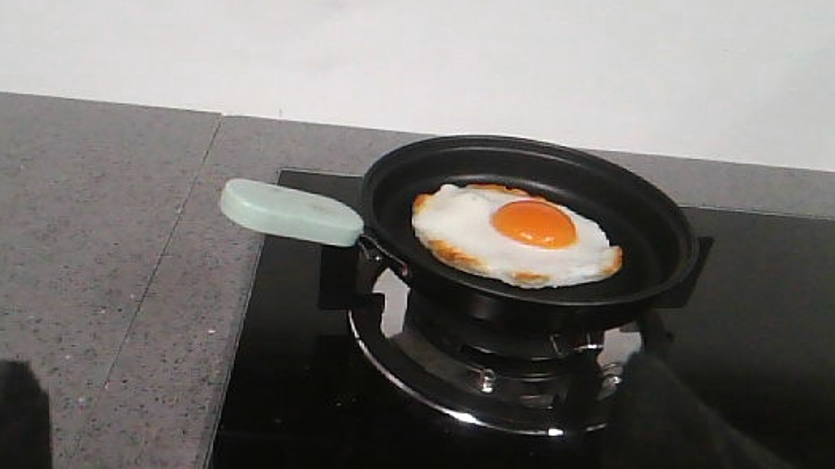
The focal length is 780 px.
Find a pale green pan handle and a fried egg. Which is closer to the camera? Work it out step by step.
Pale green pan handle: at (272, 210), depth ≈ 31.5 cm
Fried egg: at (512, 236), depth ≈ 39.5 cm
Compare the depths: 31.5 < 39.5
Closer: pale green pan handle
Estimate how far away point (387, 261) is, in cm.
36.3
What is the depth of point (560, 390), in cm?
39.1
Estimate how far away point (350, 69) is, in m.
0.657
